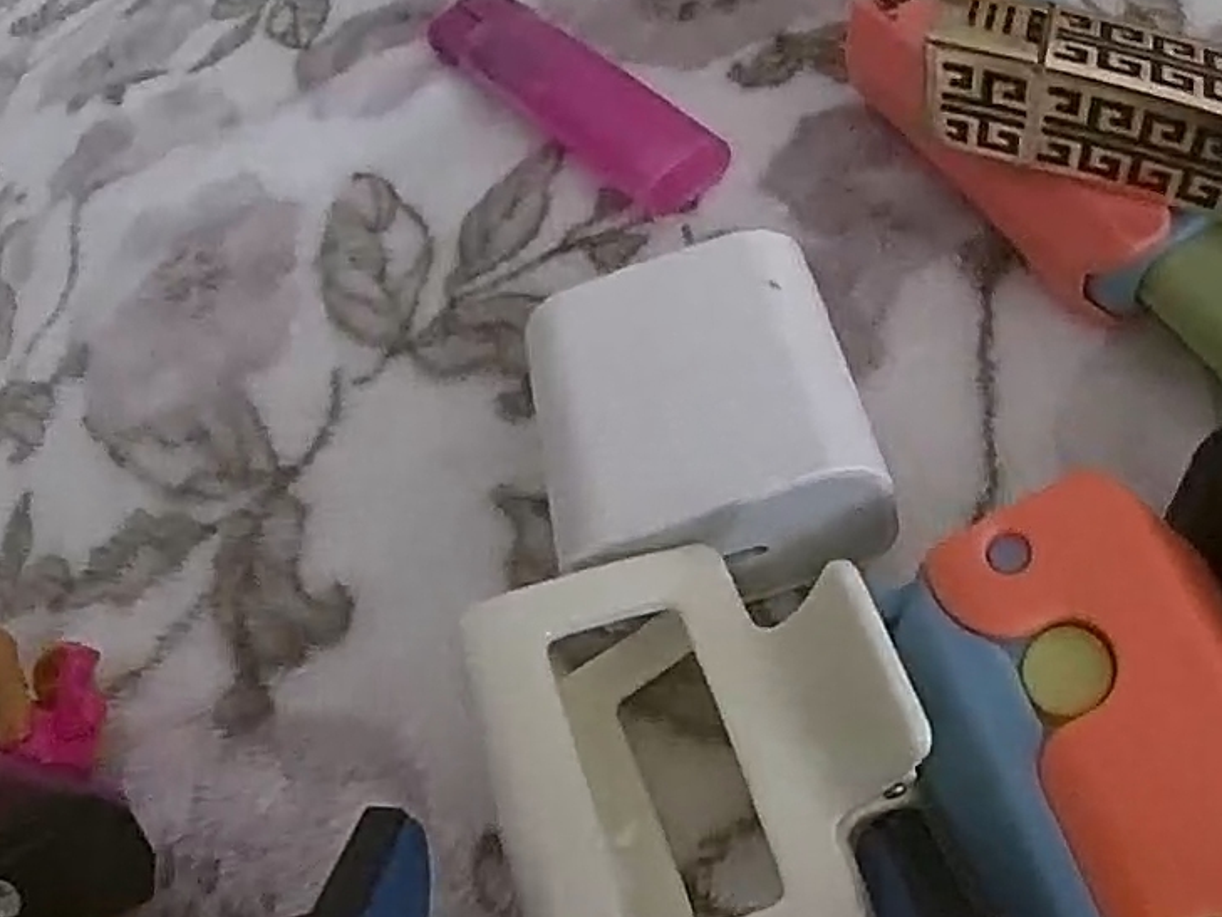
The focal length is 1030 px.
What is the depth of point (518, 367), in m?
0.170
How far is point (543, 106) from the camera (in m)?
0.184
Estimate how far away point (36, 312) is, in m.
0.226
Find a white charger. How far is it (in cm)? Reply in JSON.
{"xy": [696, 416], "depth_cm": 12.6}
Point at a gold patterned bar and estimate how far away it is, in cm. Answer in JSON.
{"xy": [1199, 133], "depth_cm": 11.1}
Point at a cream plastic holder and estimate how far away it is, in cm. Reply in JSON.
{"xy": [696, 768], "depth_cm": 13.4}
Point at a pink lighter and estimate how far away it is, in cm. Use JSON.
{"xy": [582, 99], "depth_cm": 18.1}
